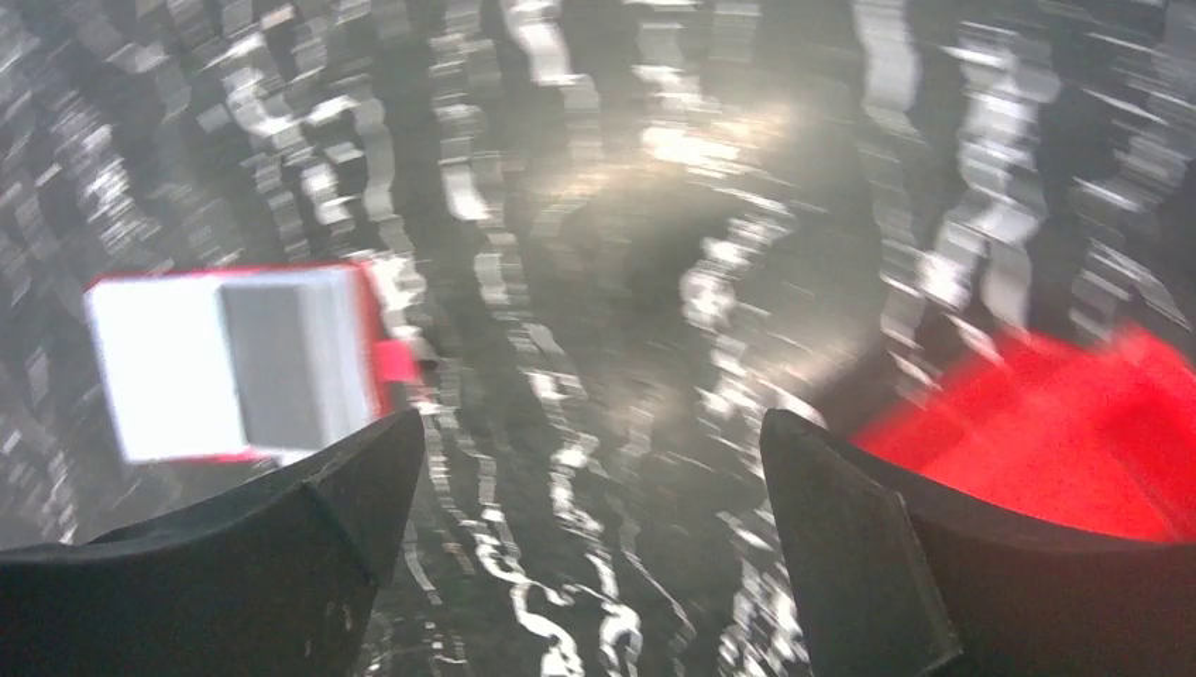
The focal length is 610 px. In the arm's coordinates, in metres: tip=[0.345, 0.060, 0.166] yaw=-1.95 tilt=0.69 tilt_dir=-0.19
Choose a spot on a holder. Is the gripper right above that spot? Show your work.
Holder: pixel (370, 318)
Where the gripper would land: (627, 320)
Gap right in the picture ≈ -0.131 m
Gap up in the picture ≈ 0.000 m
Picture right, in the arm's axes = (cos(yaw), sin(yaw)) = (cos(-1.95), sin(-1.95)) = (-0.370, -0.929)
Picture up, in the arm's axes = (-sin(yaw), cos(yaw)) = (0.929, -0.370)
Move = gap right × picture right + gap up × picture up = -0.131 × (-0.370, -0.929) + 0.000 × (0.929, -0.370) = (0.048, 0.122) m
New position = tip + move = (0.345, 0.060) + (0.048, 0.122) = (0.393, 0.182) m
Distance to move = √(0.048² + 0.122²) = 0.131 m
Lined up (within 0.02 m)? 0.131 ≥ 0.02, so no
